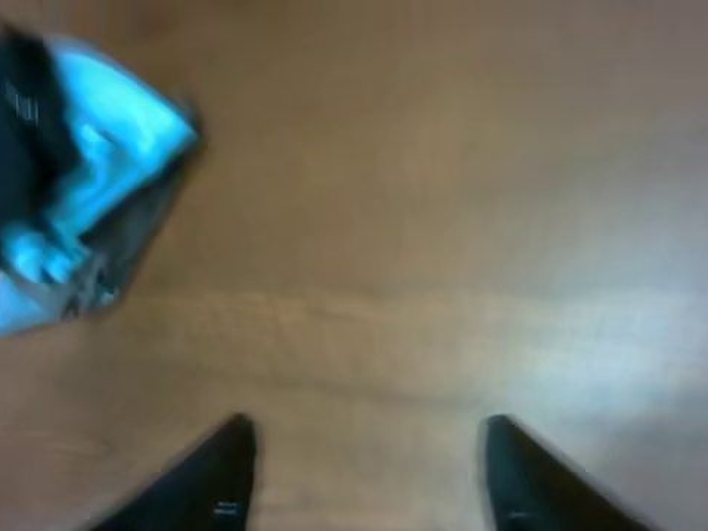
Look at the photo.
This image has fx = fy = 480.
By my estimate, the spot at <484, 99> is 399 millimetres from the camera.
The distance from the camera to the spot at <149, 145> comes out to 505 millimetres.
From where the picture was taken, the spot at <182, 466> is about 70 millimetres away.
Of the spot at <435, 114> and the spot at <614, 285>, the camera is farther from the spot at <435, 114>.
The distance from the camera to the spot at <432, 193> is 399 millimetres.
From the viewpoint of this photo, the spot at <301, 322> is 430 millimetres away.
The real-world distance between the spot at <149, 145> and the spot at <614, 285> is approximately 455 millimetres.
